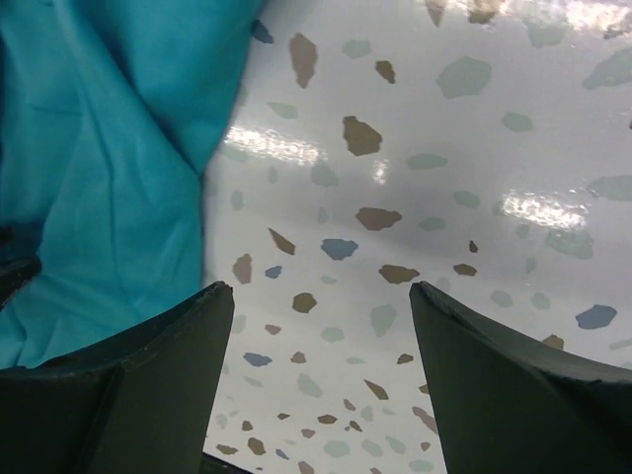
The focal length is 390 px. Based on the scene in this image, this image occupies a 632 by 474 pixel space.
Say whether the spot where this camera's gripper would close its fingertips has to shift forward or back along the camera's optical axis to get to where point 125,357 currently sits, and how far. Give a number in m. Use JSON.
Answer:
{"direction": "back", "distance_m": 0.073}

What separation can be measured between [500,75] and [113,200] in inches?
7.75

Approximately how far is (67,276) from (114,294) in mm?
35

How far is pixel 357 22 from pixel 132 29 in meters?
0.092

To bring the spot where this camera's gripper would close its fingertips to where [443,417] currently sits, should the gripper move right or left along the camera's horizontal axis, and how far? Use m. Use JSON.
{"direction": "right", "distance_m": 0.036}

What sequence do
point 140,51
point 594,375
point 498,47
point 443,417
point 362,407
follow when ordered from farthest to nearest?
point 362,407
point 140,51
point 498,47
point 443,417
point 594,375

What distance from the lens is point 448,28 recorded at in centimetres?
14.3

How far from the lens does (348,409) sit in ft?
0.803

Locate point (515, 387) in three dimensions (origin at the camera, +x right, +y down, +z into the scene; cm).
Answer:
(3.5, 2.6, 7.0)

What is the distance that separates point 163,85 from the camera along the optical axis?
0.544 ft

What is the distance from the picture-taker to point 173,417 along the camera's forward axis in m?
0.094

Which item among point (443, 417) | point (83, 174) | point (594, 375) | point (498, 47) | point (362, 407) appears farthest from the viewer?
point (362, 407)

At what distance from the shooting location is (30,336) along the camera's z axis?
11.80 inches

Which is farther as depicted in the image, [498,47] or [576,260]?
[576,260]

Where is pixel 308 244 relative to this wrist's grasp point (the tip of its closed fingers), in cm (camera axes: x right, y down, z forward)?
(-0.7, -1.7, 5.2)

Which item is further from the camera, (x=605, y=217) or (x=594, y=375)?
(x=605, y=217)

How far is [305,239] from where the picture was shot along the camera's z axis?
0.201 meters

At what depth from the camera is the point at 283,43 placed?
16.3 cm

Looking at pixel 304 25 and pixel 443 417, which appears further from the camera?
pixel 304 25

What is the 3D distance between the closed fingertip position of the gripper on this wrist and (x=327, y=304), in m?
0.067

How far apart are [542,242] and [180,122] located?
0.170 metres

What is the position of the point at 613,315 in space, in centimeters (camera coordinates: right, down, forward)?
(12.8, 3.2, 17.0)

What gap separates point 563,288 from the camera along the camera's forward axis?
17.2 centimetres

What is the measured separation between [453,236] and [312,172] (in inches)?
2.82

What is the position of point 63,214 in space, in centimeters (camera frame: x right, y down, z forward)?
(-15.3, -1.7, 22.7)

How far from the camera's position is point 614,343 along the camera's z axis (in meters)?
0.175
